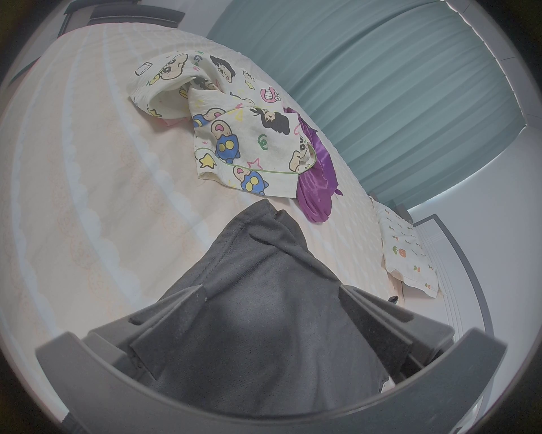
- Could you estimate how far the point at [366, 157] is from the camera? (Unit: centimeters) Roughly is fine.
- approximately 115 centimetres
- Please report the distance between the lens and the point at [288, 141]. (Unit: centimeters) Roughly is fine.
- approximately 20 centimetres
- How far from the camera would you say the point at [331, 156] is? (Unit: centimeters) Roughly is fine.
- approximately 68 centimetres
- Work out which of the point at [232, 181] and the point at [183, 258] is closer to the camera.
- the point at [183, 258]
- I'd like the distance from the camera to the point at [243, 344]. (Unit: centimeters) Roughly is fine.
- approximately 10 centimetres
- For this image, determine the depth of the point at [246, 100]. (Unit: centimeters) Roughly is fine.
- approximately 19 centimetres
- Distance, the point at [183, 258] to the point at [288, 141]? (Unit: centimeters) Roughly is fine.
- approximately 20 centimetres
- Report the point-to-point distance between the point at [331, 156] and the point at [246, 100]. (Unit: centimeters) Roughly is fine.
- approximately 61 centimetres
